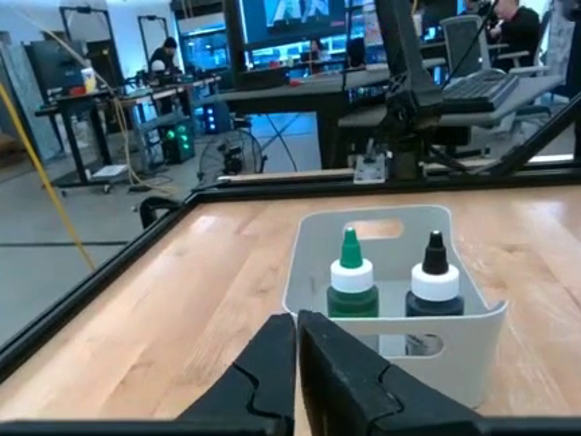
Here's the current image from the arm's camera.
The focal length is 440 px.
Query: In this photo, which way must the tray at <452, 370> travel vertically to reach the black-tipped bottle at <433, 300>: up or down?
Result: up
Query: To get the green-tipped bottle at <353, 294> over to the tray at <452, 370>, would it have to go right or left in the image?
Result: right
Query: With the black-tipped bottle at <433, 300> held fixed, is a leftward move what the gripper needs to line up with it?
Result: no
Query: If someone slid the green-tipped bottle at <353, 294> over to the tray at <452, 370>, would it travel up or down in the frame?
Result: down
